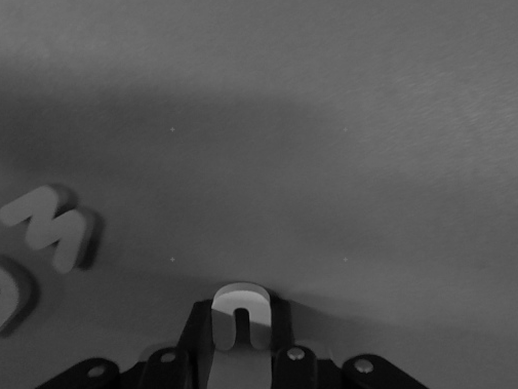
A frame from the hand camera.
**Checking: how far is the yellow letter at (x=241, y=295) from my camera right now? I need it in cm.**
The camera is 14.8 cm from the yellow letter at (x=241, y=295).

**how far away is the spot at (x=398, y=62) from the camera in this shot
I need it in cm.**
About 13.9 cm.

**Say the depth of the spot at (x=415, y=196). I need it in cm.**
That's 14.7 cm.

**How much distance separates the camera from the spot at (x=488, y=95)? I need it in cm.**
I'd say 13.8 cm.

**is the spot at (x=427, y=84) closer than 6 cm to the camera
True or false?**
False.

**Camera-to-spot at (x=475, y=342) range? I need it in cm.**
Estimated at 15.4 cm.

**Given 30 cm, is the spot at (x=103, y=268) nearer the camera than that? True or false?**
True.

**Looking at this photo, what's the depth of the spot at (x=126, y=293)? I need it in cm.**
Close to 16.5 cm.

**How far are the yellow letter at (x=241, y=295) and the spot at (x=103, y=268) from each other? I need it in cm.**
About 6.0 cm, straight-line.

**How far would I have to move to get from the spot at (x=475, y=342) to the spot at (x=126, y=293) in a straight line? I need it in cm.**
I get 14.0 cm.

